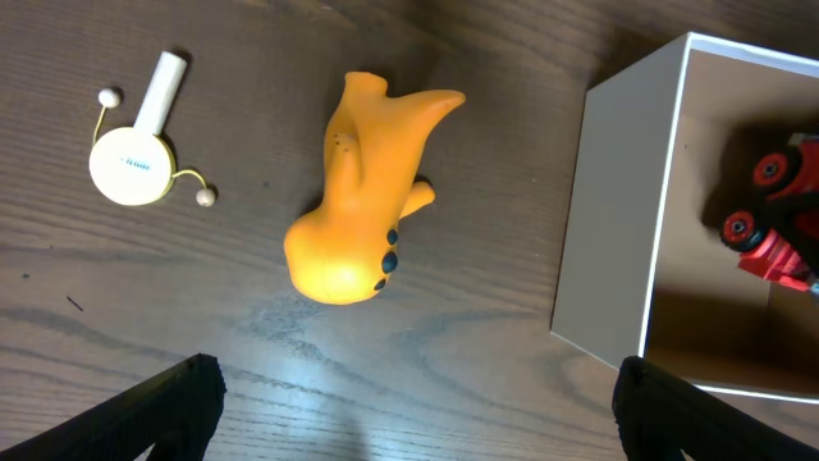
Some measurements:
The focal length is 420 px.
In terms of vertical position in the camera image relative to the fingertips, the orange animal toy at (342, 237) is further up.
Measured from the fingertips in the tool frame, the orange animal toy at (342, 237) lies 3.9 centimeters to the left, 3.4 centimeters down and 13.7 centimeters forward.
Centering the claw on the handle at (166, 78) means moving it 15.8 centimeters to the left and 4.4 centimeters up.
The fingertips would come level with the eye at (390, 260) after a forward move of 14.0 centimeters.
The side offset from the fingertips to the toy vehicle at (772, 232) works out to 23.7 centimeters to the right.
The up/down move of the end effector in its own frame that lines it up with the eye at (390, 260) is 5.0 centimeters down.
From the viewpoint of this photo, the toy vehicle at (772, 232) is 27.0 centimeters away.
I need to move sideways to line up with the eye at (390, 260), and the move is 1.2 centimeters to the left.
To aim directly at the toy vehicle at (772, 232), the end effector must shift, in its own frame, down.
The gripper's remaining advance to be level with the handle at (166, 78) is 21.0 centimeters.
